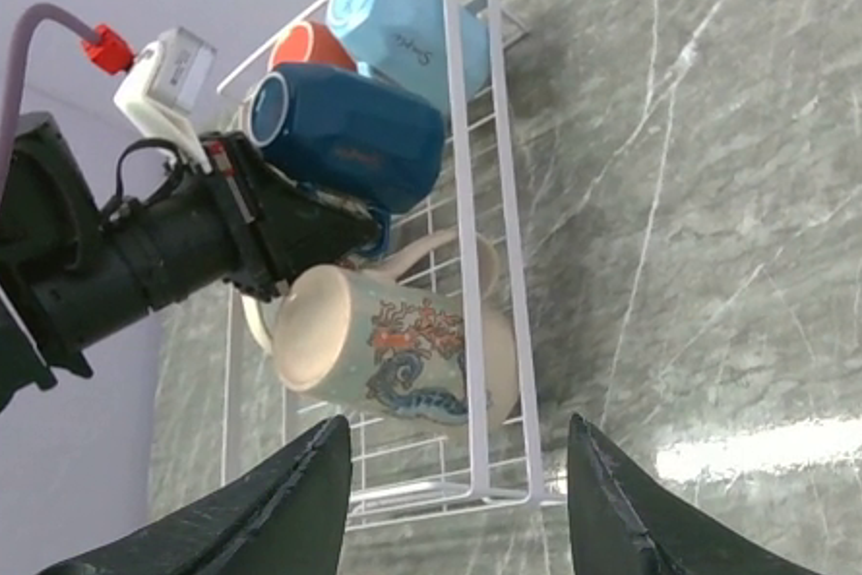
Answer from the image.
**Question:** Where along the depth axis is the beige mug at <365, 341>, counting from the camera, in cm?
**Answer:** 41.4

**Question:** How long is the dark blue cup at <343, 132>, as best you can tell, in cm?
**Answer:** 12.9

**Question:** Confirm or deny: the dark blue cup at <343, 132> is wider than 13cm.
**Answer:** No.

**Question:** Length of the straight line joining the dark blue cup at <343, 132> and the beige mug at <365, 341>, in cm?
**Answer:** 14.2

